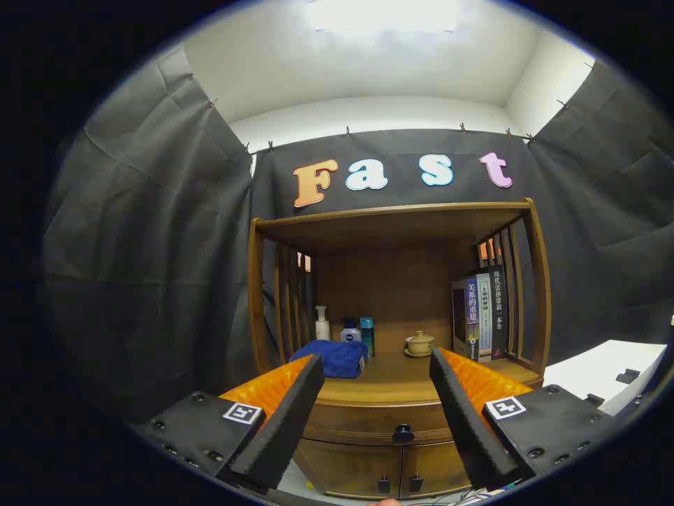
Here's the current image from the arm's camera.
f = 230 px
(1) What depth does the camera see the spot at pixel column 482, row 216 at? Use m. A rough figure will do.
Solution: 0.40 m
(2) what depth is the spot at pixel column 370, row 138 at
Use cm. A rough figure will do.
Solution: 128 cm
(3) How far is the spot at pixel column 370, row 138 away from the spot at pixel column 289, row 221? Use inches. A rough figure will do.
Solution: 45 in
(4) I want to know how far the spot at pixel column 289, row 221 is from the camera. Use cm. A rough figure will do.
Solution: 46 cm
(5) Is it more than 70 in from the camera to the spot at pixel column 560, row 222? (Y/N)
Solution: N
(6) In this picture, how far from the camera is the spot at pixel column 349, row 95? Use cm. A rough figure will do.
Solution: 174 cm
